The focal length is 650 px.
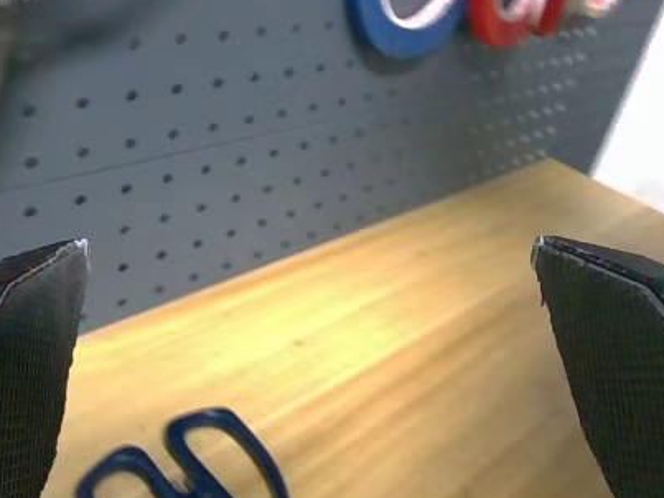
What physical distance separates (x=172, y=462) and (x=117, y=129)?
0.520 feet

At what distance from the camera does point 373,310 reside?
1.383 feet

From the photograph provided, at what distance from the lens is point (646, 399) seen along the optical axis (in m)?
0.08

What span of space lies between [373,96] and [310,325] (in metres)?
0.15

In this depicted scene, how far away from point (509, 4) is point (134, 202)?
0.929 ft

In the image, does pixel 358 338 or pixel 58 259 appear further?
pixel 358 338

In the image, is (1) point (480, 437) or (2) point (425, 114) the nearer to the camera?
(1) point (480, 437)

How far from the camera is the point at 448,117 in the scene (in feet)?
1.63

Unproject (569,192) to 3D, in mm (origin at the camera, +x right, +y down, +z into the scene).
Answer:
(214, -53, 618)

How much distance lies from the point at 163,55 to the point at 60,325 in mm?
225

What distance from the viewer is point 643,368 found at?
8.2 cm

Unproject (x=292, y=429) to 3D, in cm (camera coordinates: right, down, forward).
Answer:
(-2.1, 9.1, 33.6)

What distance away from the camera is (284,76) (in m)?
0.35

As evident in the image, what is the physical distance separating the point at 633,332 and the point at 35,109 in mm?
245

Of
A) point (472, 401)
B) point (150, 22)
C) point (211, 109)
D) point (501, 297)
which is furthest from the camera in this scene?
point (501, 297)

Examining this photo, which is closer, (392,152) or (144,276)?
(144,276)

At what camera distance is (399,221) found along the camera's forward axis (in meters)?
0.52

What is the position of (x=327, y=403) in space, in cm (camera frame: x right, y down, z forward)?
(-0.4, 8.2, 35.4)

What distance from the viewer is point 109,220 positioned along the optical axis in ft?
1.04

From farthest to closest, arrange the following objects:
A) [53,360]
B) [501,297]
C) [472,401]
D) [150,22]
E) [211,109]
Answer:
1. [501,297]
2. [472,401]
3. [211,109]
4. [150,22]
5. [53,360]

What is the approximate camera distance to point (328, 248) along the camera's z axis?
0.47 meters

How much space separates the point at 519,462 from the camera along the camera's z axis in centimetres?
35.2

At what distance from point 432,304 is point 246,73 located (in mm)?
201
